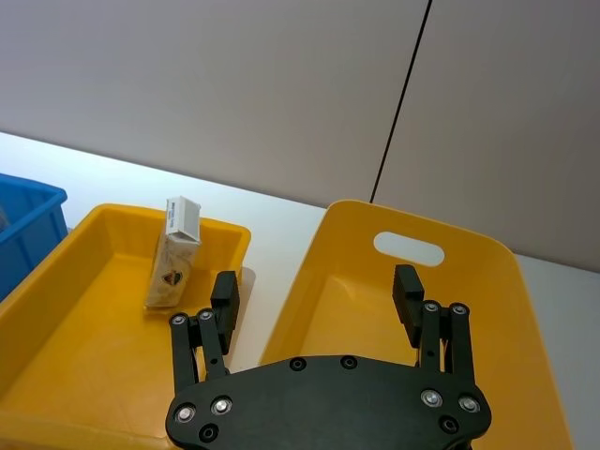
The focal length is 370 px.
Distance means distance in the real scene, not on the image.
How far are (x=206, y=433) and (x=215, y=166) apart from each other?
0.52 metres

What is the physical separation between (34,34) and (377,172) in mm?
524

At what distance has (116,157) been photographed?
61.5cm

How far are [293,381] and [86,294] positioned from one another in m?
0.36

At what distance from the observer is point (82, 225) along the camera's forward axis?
387 mm

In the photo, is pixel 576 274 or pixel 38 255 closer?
pixel 38 255

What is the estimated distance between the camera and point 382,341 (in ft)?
1.36

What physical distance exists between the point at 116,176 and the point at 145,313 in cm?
28.0

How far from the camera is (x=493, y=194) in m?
0.51

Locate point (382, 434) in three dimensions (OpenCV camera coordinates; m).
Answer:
(0.022, 0.059, 0.102)

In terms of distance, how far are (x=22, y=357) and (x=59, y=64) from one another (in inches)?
16.76

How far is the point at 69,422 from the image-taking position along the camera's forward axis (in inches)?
11.81

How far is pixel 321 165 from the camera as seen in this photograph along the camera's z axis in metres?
0.56

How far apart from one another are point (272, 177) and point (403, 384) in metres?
0.50

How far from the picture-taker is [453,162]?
1.637 ft

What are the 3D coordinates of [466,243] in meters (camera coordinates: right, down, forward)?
(0.179, 0.021, 0.399)

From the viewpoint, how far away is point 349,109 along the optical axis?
0.49m

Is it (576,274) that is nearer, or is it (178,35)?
(178,35)

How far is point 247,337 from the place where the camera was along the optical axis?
1.289 ft

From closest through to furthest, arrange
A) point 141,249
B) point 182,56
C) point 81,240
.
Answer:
point 81,240, point 141,249, point 182,56

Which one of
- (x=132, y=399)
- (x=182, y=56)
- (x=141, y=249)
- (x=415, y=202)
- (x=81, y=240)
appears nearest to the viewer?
(x=132, y=399)

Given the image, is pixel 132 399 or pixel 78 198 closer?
pixel 132 399

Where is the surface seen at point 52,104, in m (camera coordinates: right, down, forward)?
(-0.395, -0.190, 0.578)
